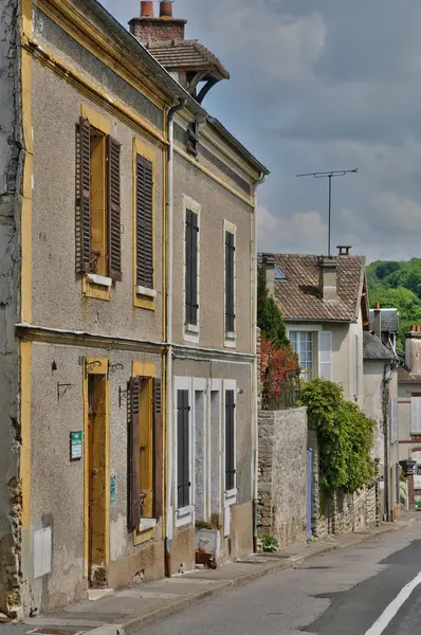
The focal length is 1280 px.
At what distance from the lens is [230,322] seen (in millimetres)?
22000

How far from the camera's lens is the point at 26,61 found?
12055 millimetres

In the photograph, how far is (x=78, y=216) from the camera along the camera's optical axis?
44.5 feet

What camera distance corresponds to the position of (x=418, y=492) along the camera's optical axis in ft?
224

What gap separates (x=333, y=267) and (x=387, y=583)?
2399 cm

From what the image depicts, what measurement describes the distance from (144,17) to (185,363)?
6.04 m

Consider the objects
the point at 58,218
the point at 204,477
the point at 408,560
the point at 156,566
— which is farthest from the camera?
the point at 408,560

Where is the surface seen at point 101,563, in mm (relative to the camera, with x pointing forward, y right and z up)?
(14477, -1237, -2779)

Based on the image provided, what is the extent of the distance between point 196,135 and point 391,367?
32355 millimetres

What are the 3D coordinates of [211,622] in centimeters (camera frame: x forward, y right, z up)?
(1295, 1, -308)

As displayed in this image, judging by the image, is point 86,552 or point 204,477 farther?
point 204,477

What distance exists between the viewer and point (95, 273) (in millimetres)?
14438

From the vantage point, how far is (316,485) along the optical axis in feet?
103

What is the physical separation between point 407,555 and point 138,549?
39.0ft

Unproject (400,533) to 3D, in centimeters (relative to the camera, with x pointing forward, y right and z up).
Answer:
(4181, 620, -706)

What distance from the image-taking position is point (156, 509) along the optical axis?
16.8 metres

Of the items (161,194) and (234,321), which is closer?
(161,194)

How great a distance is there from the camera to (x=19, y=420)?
1177cm

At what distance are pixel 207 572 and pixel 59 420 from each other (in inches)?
275

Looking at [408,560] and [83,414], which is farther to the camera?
[408,560]

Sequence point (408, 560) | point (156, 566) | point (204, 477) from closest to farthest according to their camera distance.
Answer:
point (156, 566)
point (204, 477)
point (408, 560)

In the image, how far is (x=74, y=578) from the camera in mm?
13297

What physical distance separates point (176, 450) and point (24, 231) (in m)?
6.79
